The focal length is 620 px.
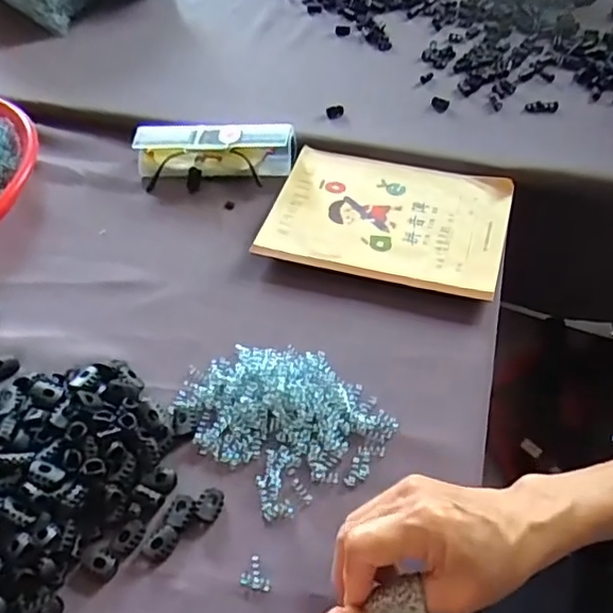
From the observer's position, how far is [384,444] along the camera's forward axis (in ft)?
1.438

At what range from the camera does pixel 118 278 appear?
560 mm

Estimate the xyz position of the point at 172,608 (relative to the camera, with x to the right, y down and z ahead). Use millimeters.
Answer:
(-80, 183, 390)

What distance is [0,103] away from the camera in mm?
685

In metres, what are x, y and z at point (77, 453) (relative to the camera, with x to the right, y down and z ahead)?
(-0.151, 0.097, 0.428)

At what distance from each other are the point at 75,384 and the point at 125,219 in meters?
0.194

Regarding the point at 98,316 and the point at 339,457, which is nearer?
the point at 339,457

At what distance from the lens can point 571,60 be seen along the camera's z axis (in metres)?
0.673

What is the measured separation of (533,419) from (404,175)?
1.411 ft

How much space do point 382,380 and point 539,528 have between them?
16.9 cm

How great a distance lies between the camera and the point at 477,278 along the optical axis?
0.505 meters

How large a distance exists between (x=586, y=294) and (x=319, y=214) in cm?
34.3

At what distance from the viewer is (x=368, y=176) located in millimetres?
591

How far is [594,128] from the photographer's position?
24.12 inches

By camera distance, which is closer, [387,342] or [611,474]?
[611,474]

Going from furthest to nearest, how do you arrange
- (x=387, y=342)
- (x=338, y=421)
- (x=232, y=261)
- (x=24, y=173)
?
(x=24, y=173) > (x=232, y=261) > (x=387, y=342) > (x=338, y=421)

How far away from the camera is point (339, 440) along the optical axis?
1.439ft

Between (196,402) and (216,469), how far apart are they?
0.180ft

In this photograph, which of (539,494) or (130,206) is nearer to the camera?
(539,494)

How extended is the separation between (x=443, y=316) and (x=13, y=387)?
13.09 inches

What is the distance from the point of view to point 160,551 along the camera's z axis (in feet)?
1.334

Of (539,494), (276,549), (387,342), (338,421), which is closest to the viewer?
(539,494)

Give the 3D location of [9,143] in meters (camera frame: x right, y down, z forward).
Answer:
(-0.304, -0.167, 0.661)
